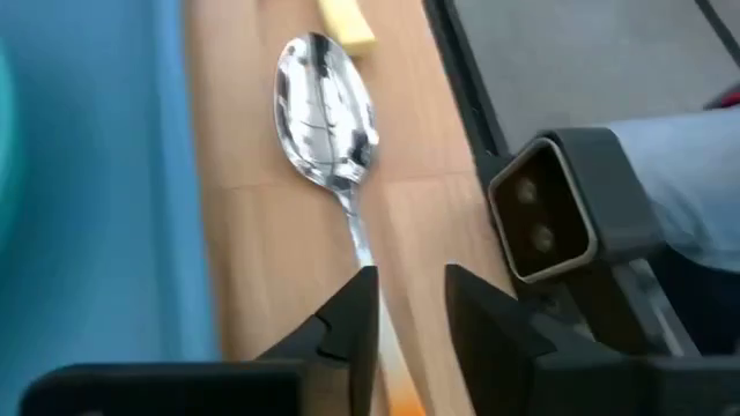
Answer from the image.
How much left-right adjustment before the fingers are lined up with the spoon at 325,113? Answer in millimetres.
Left by 30 mm.

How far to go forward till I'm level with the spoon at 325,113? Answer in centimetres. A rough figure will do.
6 cm.

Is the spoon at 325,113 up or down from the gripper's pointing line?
Up.

